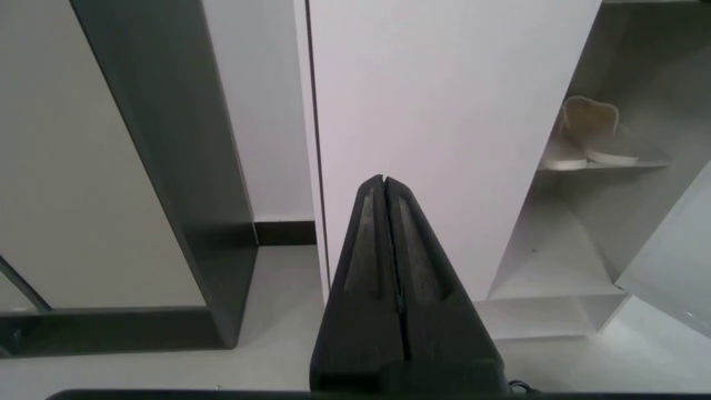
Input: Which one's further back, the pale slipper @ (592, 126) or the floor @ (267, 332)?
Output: The floor
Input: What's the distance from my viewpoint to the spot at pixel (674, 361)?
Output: Roughly 0.612 m
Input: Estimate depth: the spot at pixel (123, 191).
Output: Roughly 0.380 m
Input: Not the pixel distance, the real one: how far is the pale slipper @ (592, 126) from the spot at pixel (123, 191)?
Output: Roughly 0.586 m
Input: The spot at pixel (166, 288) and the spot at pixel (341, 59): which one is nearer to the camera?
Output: The spot at pixel (341, 59)
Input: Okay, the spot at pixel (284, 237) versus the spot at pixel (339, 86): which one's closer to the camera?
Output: The spot at pixel (339, 86)
